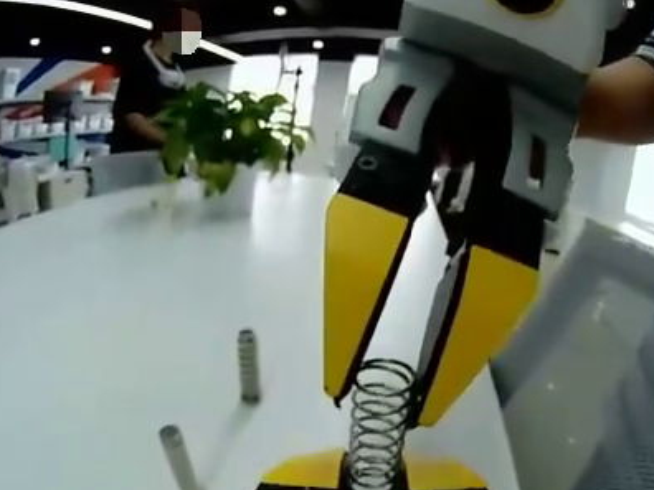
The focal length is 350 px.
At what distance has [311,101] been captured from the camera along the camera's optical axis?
458.6 centimetres

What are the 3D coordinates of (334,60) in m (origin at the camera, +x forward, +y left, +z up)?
(4.421, -0.019, 2.597)

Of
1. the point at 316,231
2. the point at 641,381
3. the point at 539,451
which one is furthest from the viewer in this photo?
the point at 316,231

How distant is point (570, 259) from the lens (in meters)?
0.27

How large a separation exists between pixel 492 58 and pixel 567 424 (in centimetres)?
26.7

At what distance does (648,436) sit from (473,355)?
7.84 inches

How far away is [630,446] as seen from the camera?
0.447ft

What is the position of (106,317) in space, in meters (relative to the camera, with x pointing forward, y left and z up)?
(0.331, 0.251, -0.071)

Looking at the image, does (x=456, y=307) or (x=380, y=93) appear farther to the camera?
(x=380, y=93)

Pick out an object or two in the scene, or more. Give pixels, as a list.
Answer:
- spring (380, 424)

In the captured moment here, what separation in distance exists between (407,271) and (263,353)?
0.996ft

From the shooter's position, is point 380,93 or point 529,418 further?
point 529,418

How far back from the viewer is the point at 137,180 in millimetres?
1239

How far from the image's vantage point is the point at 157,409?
8.43 inches

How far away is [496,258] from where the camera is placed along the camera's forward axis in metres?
0.08

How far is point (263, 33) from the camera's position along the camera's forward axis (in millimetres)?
4243

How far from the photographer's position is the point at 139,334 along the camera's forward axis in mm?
309

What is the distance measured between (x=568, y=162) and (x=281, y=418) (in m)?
0.23
